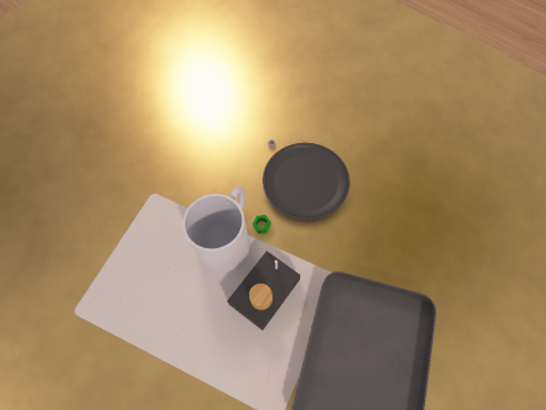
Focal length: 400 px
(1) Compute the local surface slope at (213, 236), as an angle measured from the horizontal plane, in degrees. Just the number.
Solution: 1
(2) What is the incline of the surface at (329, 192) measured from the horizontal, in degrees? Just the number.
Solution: 1
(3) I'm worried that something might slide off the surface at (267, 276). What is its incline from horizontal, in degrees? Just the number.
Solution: 0
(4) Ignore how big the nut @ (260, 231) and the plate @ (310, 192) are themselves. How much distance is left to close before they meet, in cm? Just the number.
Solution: 2.0
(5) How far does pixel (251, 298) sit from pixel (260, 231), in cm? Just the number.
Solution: 12.5
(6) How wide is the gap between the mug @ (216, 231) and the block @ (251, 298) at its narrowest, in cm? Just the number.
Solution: 2.4
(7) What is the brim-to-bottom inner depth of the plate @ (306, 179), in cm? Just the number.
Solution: 0.9
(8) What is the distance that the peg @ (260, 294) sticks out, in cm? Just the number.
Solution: 2.7
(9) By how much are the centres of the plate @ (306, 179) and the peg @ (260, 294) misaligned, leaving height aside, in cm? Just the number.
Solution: 21.4
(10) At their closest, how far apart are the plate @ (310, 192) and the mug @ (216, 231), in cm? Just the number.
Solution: 4.6
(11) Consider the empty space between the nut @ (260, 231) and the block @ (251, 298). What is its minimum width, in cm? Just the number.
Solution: 4.0
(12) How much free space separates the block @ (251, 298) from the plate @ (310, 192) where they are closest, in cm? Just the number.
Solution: 7.2
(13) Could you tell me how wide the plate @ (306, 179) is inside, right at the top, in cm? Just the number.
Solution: 13.9
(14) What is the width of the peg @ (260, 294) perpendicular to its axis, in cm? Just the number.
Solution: 3.1
